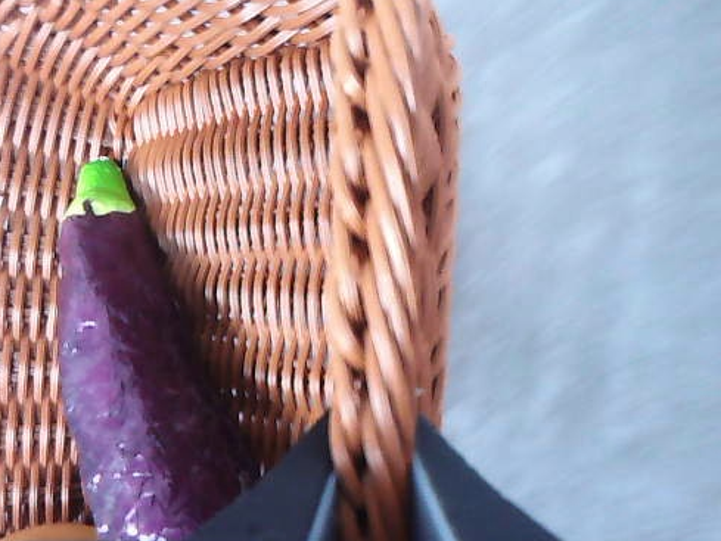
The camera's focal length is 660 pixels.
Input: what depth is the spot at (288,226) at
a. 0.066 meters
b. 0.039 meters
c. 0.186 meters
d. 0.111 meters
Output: c
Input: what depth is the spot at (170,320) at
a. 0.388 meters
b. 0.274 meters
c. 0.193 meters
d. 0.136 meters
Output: c
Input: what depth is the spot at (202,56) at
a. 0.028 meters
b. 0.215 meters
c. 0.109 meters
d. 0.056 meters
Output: b
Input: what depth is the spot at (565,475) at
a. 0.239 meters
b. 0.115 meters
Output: a
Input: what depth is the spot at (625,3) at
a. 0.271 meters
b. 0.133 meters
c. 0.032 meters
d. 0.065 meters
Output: a
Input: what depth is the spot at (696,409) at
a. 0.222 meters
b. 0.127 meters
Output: a
